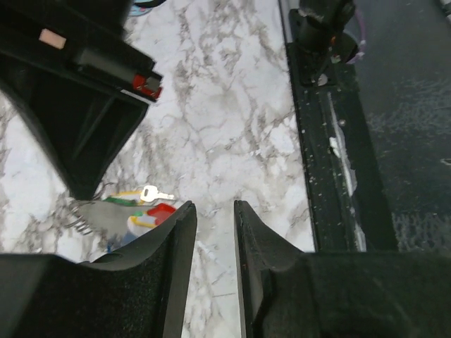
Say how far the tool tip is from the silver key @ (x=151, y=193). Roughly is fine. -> Close to 297 mm.
